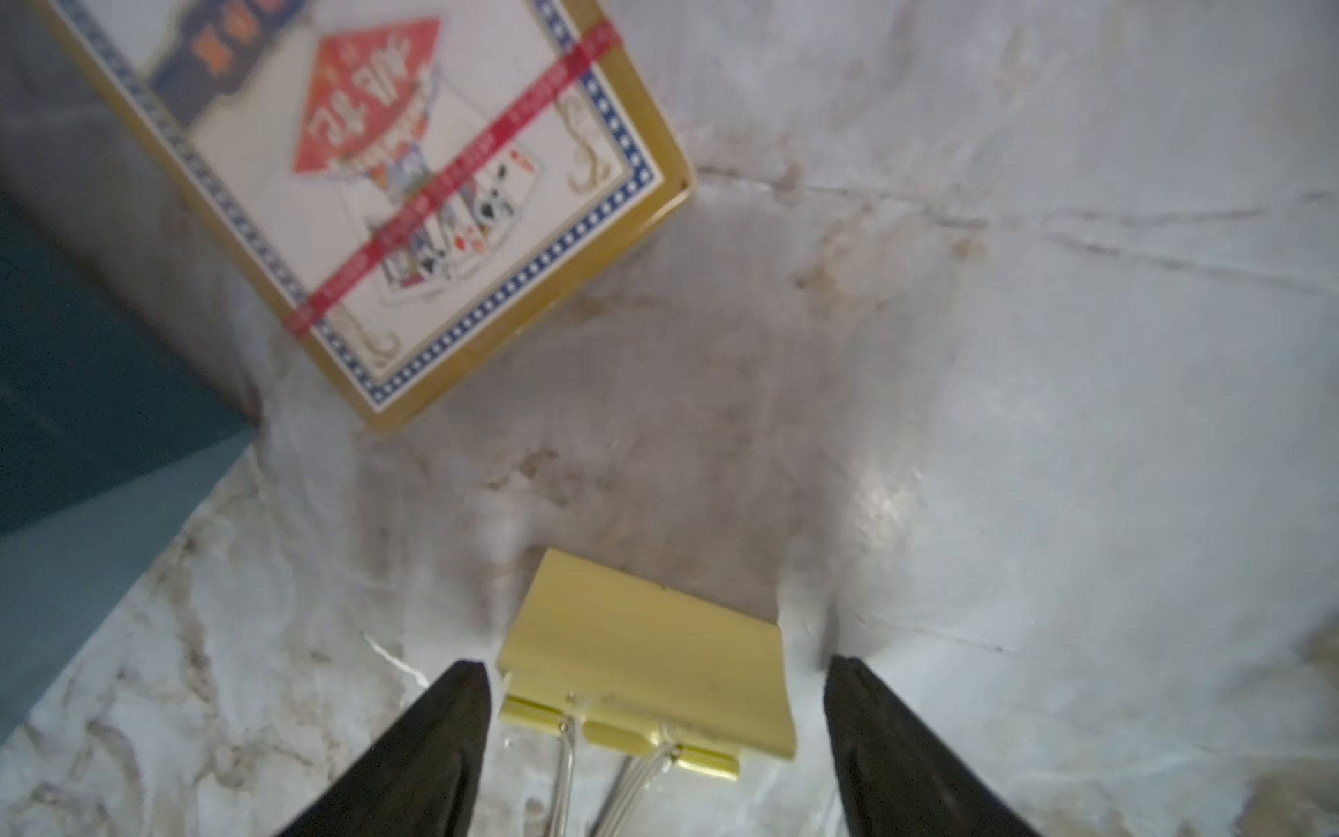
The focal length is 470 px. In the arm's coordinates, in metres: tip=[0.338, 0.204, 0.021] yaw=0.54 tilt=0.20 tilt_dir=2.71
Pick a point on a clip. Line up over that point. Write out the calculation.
Clip: pixel (645, 637)
Going straight down, the gripper lands at: (666, 655)
Offset right in the picture ≈ -0.003 m
Offset up in the picture ≈ 0.017 m
Picture right, in the arm's axes = (cos(yaw), sin(yaw)) = (cos(0.54), sin(0.54)) = (0.858, 0.514)
Picture up, in the arm's axes = (-sin(yaw), cos(yaw)) = (-0.514, 0.858)
Move = offset right × picture right + offset up × picture up = -0.003 × (0.858, 0.514) + 0.017 × (-0.514, 0.858) = (-0.011, 0.013) m
Target = tip + move = (0.338, 0.204) + (-0.011, 0.013) = (0.327, 0.217) m
Length of the move = √((-0.011)² + 0.013²) = 0.017 m
Lined up to begin with (within 0.02 m)? 0.017 < 0.02, so yes
